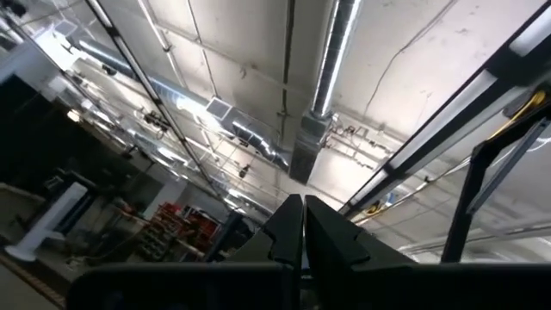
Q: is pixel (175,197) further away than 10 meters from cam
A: no
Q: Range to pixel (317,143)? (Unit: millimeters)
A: 2924 millimeters
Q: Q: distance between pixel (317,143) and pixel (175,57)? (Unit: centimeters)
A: 213.2 centimeters
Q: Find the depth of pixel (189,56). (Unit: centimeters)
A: 333.4 centimeters
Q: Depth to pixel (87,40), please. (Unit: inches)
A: 152.9 inches
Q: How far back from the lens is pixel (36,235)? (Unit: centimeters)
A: 295.0 centimeters
